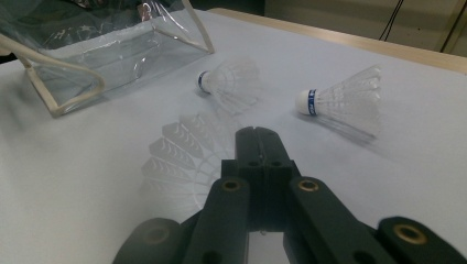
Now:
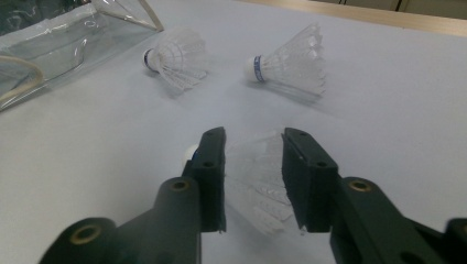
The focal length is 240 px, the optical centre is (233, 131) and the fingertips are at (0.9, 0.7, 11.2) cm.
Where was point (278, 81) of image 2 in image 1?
[329, 117]
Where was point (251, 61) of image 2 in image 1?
[305, 93]
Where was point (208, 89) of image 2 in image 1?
[257, 116]
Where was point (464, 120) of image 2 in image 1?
out of view
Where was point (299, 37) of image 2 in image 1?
[359, 77]
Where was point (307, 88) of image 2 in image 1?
[362, 127]
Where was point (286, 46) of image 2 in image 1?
[344, 84]
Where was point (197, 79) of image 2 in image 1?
[247, 105]
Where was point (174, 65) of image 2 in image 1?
[225, 88]
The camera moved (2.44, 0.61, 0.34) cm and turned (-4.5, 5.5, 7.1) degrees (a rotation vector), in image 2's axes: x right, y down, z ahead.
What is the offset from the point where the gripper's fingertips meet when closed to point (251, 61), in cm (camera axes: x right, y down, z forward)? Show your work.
Same point in image 1: (305, 93)
Lens distortion: small
Corrected for the turn = (305, 93) rotated by (4.5, -5.5, -7.1) degrees = (275, 67)
Disparity in x = 275 - 251 = 24 px
Pixels from centre = 275 - 233 = 42 px
Depth = (focal length · move right - pixels from centre · move ahead) / disparity = (240 · 2.44 - 42 · 0.34) / 24 = (585.6 - 14.28) / 24 = 571.32 / 24 = 23.8 cm
Right of the camera = (x - centre x) · depth / focal length = (251 - 233) · 23.8 / 240 = 1.8 cm
Down from the camera = (y - centre y) · depth / focal length = (61 - 131) · 23.8 / 240 = -6.9 cm
From the fingertips = (right, down, depth) - fingertips = (1.8, -6.9, 23.8) - (0.9, 0.7, 11.2) = (0.9, -7.6, 12.6) cm
Between the fingers? no
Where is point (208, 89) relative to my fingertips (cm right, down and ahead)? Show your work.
Same point in image 1: (257, 116)
Lens distortion: small
Corrected for the turn = (257, 116) rotated by (4.5, -5.5, -7.1) degrees = (231, 96)
Disparity in x = 231 - 208 = 23 px
Pixels from centre = 231 - 233 = -2 px
Depth = (focal length · move right - pixels from centre · move ahead) / disparity = (240 · 2.44 - (-2) · 0.34) / 23 = (585.6 - (-0.68)) / 23 = 586.28 / 23 = 25.5 cm
Right of the camera = (x - centre x) · depth / focal length = (208 - 233) · 25.5 / 240 = -2.7 cm
Down from the camera = (y - centre y) · depth / focal length = (89 - 131) · 25.5 / 240 = -4.5 cm
From the fingertips = (right, down, depth) - fingertips = (-2.7, -4.5, 25.5) - (0.9, 0.7, 11.2) = (-3.6, -5.2, 14.3) cm
Between the fingers? no
